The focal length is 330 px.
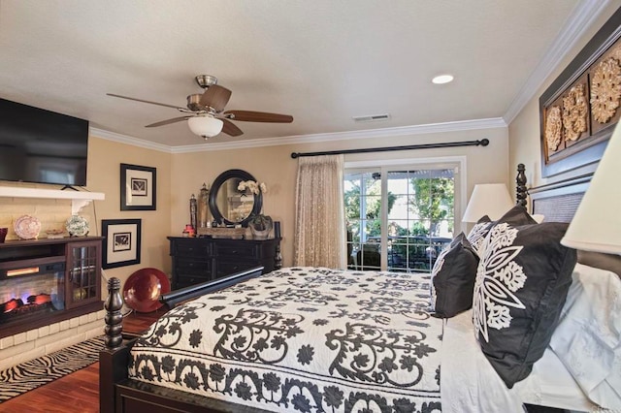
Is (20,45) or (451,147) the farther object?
(451,147)

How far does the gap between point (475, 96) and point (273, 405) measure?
3016 mm

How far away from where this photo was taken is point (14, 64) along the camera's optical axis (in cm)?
245

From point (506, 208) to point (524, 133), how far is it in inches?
28.7

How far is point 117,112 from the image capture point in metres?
3.58

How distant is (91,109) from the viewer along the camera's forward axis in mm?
3471

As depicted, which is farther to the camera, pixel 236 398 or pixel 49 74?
pixel 49 74

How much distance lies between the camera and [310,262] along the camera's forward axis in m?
4.55

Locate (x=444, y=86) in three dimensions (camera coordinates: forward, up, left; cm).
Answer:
(288, 103, -116)

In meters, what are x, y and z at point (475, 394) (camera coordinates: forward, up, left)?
(1.25, -0.70, -0.62)

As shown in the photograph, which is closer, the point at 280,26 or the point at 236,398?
the point at 236,398

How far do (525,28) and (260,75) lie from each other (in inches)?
70.3

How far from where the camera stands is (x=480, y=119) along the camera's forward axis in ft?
12.6

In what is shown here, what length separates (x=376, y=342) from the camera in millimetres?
1468

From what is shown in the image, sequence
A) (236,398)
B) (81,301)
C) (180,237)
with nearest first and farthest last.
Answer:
(236,398)
(81,301)
(180,237)

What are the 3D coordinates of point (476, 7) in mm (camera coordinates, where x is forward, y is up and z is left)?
(1771, 1056, -882)

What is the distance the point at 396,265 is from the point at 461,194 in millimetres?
1192

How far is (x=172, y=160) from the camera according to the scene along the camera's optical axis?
550 cm

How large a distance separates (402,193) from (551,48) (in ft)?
7.64

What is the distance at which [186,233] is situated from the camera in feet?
16.5

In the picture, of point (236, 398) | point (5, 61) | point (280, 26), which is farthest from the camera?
point (5, 61)

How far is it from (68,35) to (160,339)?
1907 mm

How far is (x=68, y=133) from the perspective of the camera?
12.3 feet
